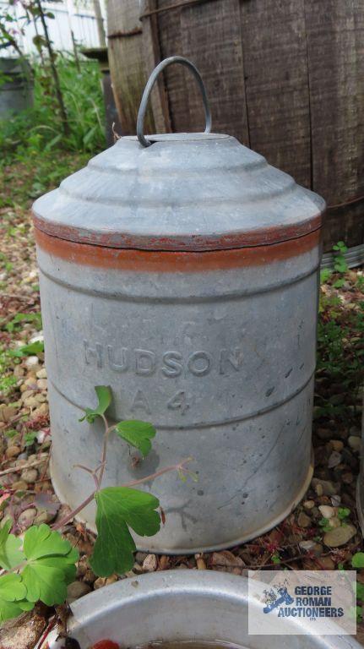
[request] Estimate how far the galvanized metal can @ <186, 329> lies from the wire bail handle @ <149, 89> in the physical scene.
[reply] 8.9 in
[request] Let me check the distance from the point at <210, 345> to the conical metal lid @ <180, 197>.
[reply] 5.4 in
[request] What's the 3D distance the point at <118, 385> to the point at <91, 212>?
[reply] 6.5 in
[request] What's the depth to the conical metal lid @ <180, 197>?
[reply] 31.4 in
